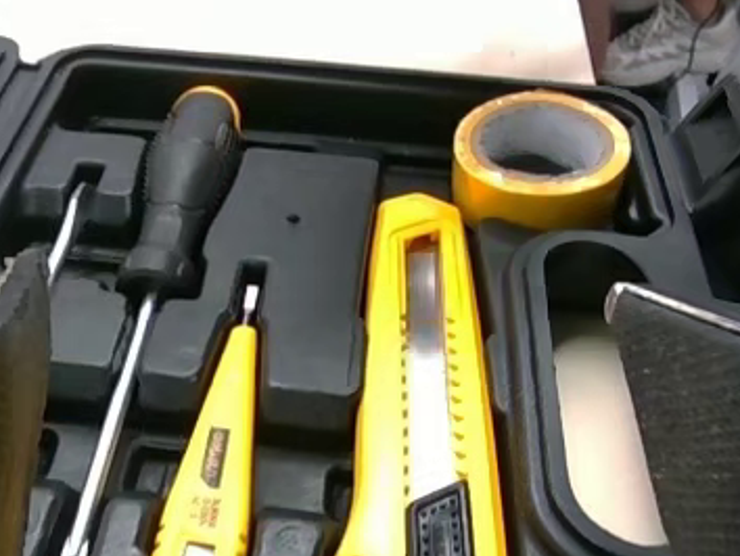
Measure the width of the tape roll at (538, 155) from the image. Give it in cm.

4.5 centimetres.

